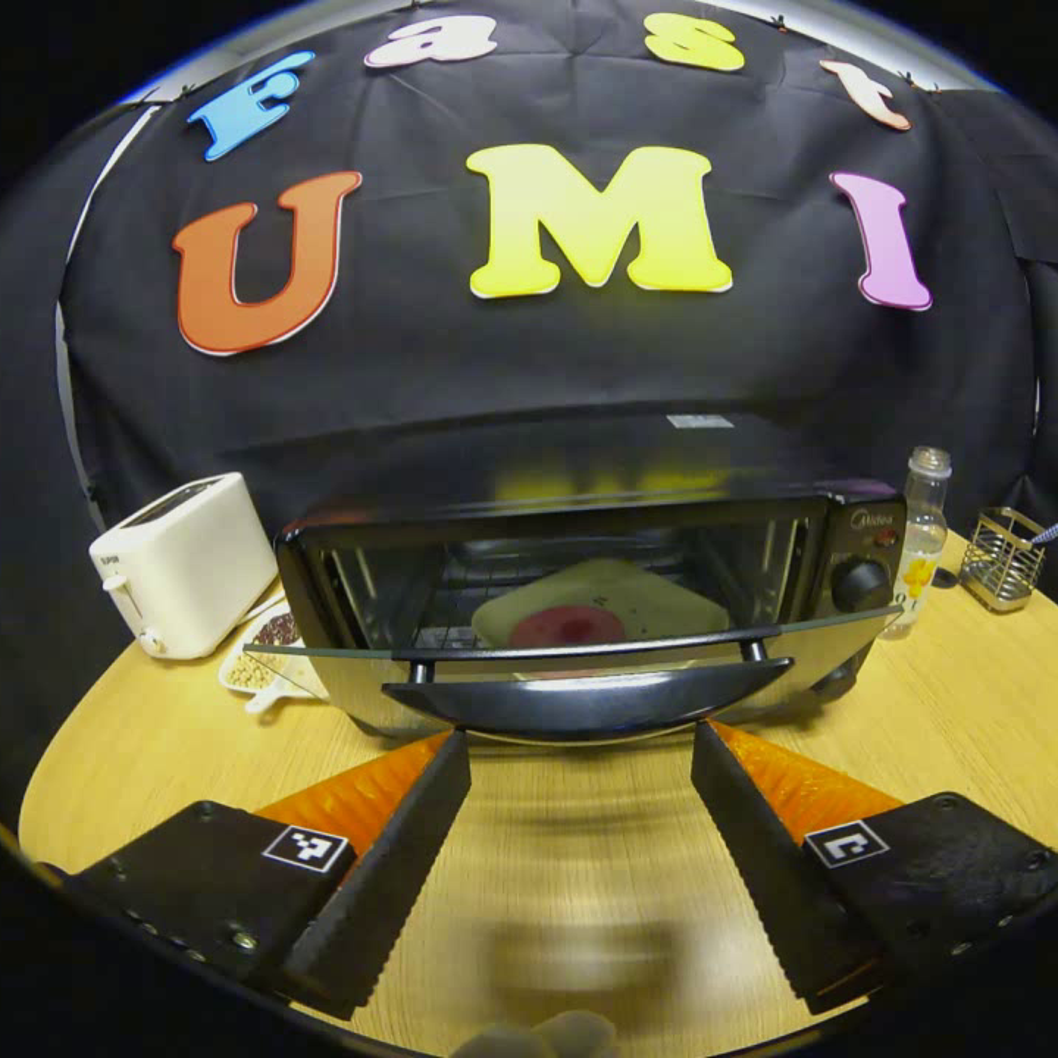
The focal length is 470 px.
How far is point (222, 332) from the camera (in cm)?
41.7
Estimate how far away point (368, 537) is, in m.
0.193
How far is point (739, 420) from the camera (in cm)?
34.3
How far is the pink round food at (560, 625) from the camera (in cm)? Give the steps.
True size ≈ 7.1 cm
Edge pixels: (514, 628), (621, 623)
Size in the image = √((621 − 514)² + (628 − 623)²) = 107 px
Distance from the camera = focal length × true size / size in the image = 470 × 7.1 / 107 = 31.2 cm
